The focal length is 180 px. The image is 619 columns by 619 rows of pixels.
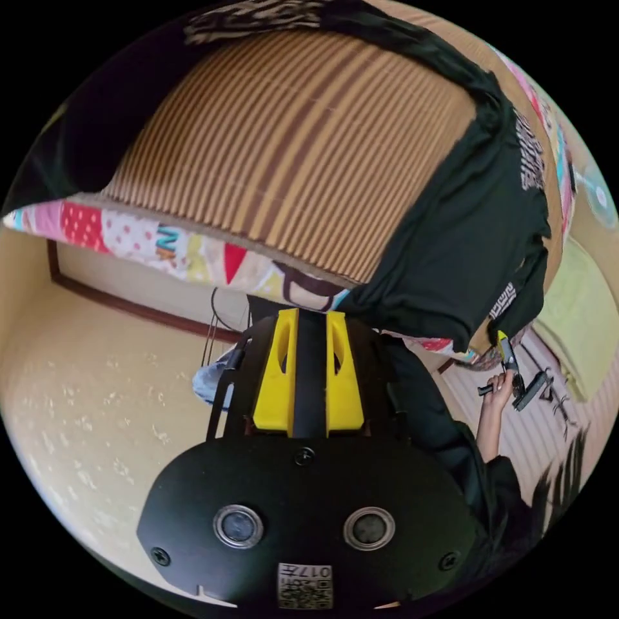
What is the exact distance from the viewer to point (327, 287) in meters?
0.28

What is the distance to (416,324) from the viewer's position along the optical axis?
0.34 m

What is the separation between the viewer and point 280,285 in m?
0.26

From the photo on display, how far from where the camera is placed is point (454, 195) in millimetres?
221

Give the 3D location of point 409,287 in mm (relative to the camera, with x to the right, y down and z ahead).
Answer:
(169, -50, 289)

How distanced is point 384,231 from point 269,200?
17.1 cm

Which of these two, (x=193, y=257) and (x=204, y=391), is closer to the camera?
(x=193, y=257)

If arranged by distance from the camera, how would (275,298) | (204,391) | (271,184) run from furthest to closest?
(204,391), (275,298), (271,184)

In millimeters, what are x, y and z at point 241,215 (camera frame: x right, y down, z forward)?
(-89, -124, 194)

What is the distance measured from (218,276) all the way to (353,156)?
0.797ft

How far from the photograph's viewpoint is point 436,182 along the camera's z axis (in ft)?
0.67

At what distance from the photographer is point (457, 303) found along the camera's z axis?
1.095ft

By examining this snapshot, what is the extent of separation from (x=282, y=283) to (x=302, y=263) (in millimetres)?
41

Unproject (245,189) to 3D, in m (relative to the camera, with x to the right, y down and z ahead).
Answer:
(-0.081, -0.150, 0.176)

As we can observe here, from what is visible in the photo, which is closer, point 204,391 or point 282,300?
point 282,300

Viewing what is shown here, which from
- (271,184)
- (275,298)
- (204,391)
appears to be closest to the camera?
(271,184)

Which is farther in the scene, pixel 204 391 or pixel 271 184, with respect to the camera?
pixel 204 391

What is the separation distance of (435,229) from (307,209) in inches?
9.05

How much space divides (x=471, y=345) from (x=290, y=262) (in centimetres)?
82.8

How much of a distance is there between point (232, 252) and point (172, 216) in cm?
9.7

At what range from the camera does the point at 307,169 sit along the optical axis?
0.576 ft

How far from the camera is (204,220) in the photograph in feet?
0.60

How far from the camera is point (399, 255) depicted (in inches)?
10.13
